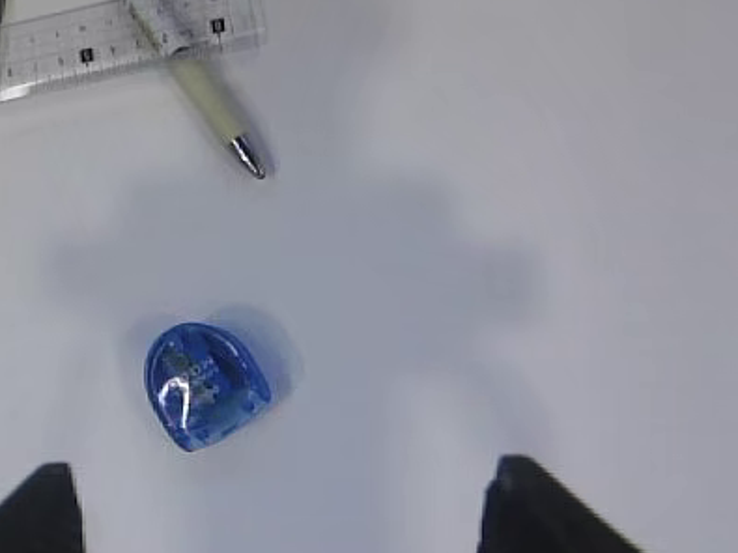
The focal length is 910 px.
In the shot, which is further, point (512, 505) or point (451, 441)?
point (451, 441)

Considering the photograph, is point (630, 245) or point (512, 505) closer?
point (512, 505)

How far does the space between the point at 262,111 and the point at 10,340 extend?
125mm

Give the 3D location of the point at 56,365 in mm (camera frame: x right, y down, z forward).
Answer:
(-113, 32, 324)

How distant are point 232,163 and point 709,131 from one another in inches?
6.29

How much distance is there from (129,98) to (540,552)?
27.8cm

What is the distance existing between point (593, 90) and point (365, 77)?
0.077 metres

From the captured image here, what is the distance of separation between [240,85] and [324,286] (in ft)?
0.264

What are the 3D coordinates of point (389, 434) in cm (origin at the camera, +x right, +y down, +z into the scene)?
(0.7, 5.3, 31.0)

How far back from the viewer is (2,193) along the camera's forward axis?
1.098 feet

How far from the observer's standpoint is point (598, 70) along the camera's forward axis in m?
0.320

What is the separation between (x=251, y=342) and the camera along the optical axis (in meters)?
0.318

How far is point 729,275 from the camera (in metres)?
0.307

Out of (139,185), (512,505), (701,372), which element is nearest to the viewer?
(512,505)

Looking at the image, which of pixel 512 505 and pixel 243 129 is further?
pixel 243 129

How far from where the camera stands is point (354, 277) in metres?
0.318

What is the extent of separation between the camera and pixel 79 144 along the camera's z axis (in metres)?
0.334

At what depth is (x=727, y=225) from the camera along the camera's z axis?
30.9 centimetres

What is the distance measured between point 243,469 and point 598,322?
0.422 feet

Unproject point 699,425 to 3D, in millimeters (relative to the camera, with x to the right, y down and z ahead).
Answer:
(104, 47, 302)

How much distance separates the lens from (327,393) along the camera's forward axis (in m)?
0.313

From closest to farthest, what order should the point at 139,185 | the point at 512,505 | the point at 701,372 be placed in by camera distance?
the point at 512,505 → the point at 701,372 → the point at 139,185

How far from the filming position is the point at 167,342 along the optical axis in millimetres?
303
